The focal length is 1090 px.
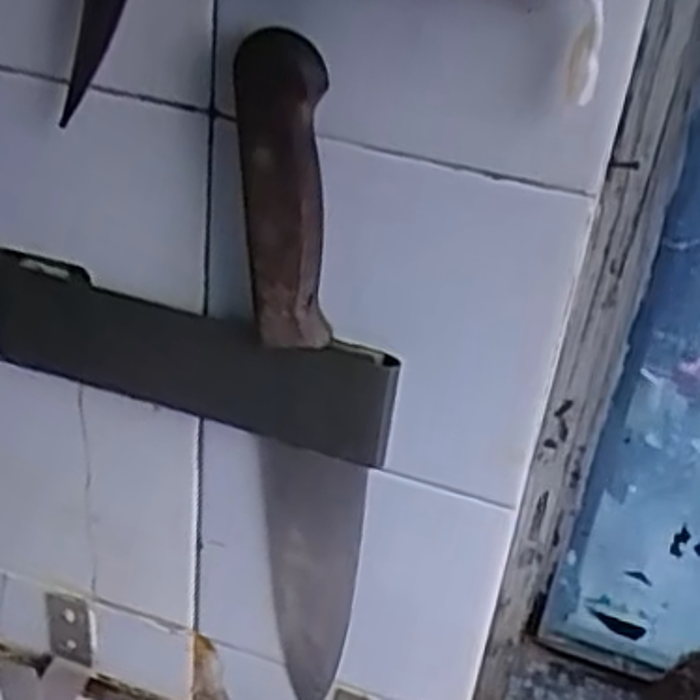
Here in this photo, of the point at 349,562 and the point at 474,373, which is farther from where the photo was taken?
the point at 349,562

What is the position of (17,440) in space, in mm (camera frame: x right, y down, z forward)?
(-172, 47, 556)

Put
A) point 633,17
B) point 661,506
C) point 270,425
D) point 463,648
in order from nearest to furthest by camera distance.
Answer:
point 633,17
point 270,425
point 463,648
point 661,506

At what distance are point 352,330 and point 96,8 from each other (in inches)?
6.57

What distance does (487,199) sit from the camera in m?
0.415

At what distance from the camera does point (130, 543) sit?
0.567 m

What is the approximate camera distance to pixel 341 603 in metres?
0.549

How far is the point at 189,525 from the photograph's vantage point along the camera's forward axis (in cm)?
55.3

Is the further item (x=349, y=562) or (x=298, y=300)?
(x=349, y=562)

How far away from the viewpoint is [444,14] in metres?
0.371

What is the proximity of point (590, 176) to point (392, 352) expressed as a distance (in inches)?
4.60

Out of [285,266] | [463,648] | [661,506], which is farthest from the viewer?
[661,506]

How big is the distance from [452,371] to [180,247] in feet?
0.419

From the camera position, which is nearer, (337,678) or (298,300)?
(298,300)

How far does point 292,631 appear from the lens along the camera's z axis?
571 millimetres

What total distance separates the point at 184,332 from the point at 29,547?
20.0 cm

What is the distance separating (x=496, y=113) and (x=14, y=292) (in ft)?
0.799

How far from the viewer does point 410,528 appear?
508 millimetres

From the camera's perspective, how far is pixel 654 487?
2.015 feet

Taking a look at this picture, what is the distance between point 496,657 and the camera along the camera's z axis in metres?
0.604

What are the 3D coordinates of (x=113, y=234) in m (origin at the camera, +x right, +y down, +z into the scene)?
(-0.103, -0.050, 0.471)

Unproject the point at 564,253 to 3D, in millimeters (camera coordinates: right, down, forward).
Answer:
(82, -37, 421)

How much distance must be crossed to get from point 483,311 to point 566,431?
98 mm
